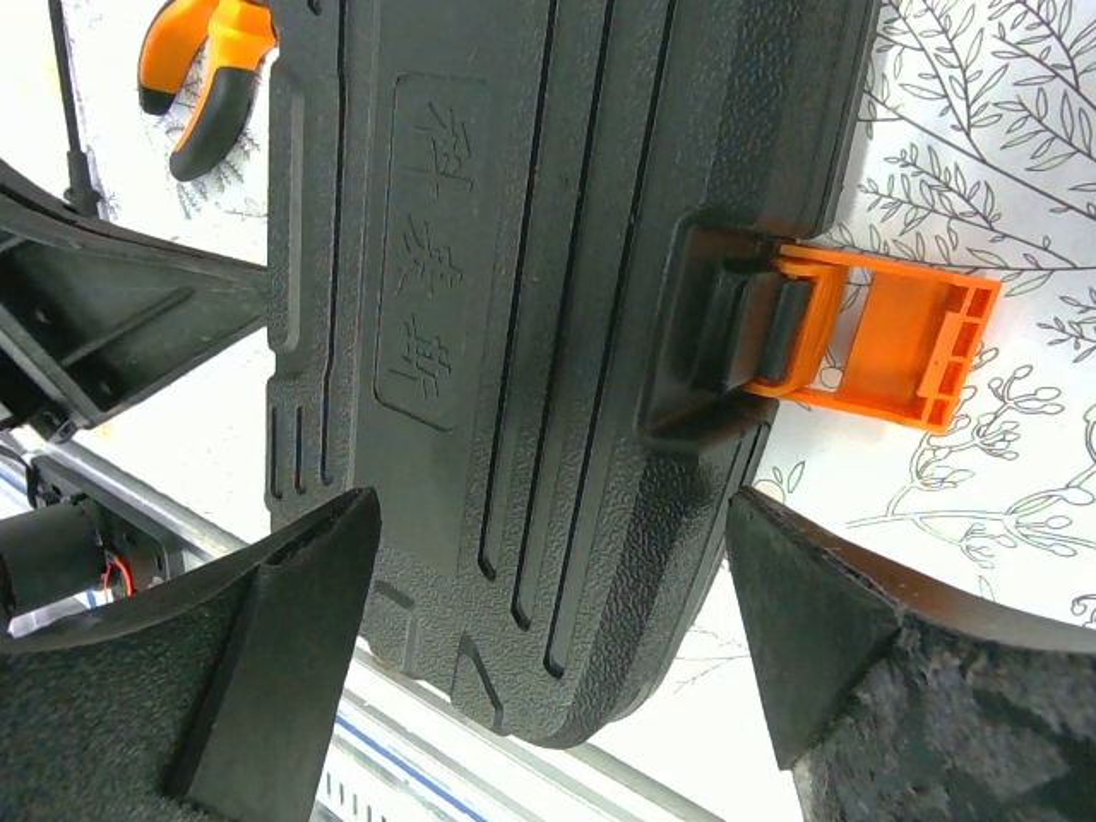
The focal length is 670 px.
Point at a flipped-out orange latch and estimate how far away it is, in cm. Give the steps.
Pixel: (927, 315)
Edges: (856, 413), (889, 261)
Apparent size = sqrt((889 - 856)^2 + (413 - 261)^2) = 156 px
Real size ≈ 3.5 cm
Distance = focal length * real size / apparent size = 670 * 3.5 / 156 = 15.0 cm
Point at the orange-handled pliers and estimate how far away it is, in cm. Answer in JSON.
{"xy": [237, 26], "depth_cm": 25.2}
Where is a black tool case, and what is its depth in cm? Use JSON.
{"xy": [516, 187], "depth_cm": 13.5}
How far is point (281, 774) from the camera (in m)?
0.10
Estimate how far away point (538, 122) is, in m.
0.13
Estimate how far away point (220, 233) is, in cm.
31.6
